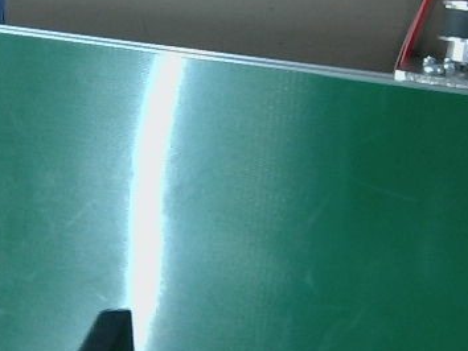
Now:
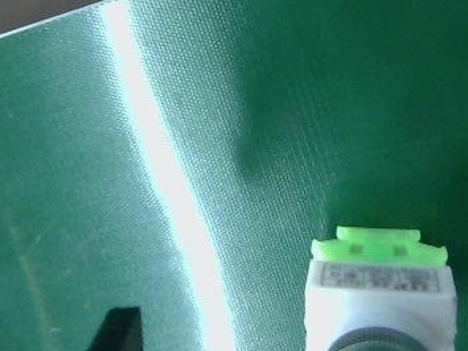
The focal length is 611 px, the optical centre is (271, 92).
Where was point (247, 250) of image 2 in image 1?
[107, 269]
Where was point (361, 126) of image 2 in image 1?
[224, 217]
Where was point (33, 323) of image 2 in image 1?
out of view
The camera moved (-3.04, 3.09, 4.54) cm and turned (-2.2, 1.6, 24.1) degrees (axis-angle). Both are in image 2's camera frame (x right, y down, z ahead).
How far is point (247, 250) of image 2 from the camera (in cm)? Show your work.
In image 1: (107, 269)
Lens distortion: small
Without the rotation = (107, 269) rotated by (2.2, -1.6, -24.1) degrees = (173, 300)
Shift in x = 173 - 247 = -74 px
Pixels from centre = 173 - 271 = -98 px
Depth = (focal length * move right - pixels from centre * move ahead) / shift = (611 * (-3.04) - (-98) * 4.54) / (-74) = (-1857.44 - (-444.92)) / (-74) = -1412.52 / (-74) = 19.1 cm
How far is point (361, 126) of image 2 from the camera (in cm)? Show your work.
In image 1: (224, 217)
Lens distortion: small
Without the rotation = (224, 217) rotated by (2.2, -1.6, -24.1) degrees = (258, 205)
Shift in x = 258 - 361 = -103 px
Pixels from centre = 258 - 271 = -13 px
Depth = (focal length * move right - pixels from centre * move ahead) / shift = (611 * (-3.04) - (-13) * 4.54) / (-103) = (-1857.44 - (-59.02)) / (-103) = -1798.42 / (-103) = 17.5 cm
